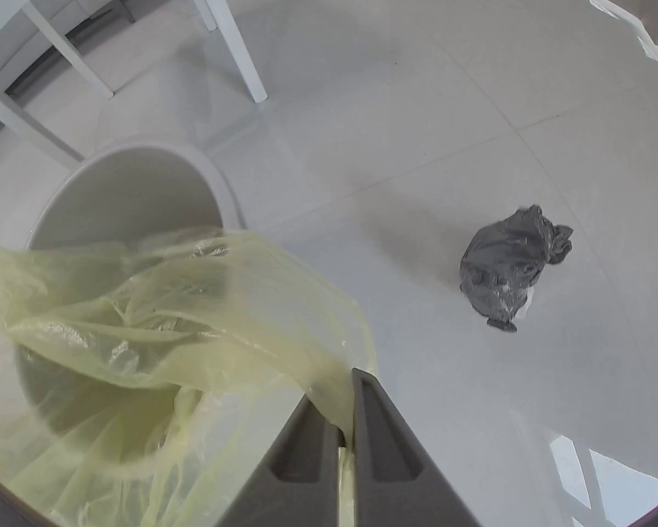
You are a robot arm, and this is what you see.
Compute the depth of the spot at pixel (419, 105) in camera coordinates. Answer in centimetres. ~41.6 cm
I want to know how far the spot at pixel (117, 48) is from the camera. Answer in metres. ~0.657 m
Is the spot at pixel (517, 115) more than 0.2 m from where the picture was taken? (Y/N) Y
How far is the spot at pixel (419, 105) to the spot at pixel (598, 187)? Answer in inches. ~13.1 in
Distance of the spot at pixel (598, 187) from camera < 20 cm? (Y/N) N
